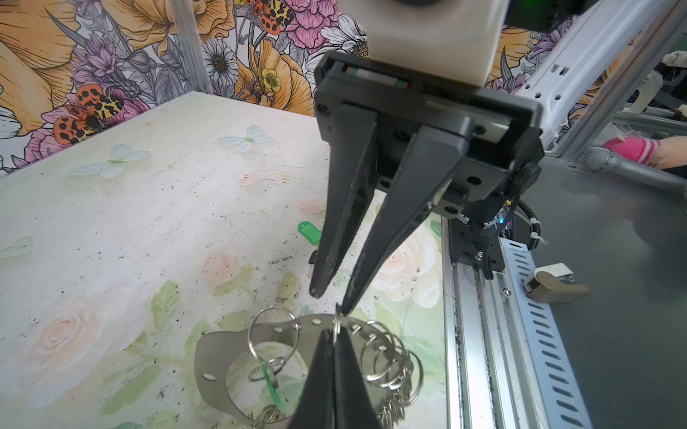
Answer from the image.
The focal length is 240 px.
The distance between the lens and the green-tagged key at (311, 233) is 0.362 metres.
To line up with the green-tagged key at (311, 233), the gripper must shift left.
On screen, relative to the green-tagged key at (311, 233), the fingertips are lower.
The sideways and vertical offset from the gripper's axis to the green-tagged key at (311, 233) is 0.037 metres to the left and 0.108 metres down.
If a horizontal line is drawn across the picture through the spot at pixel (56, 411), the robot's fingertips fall above it.
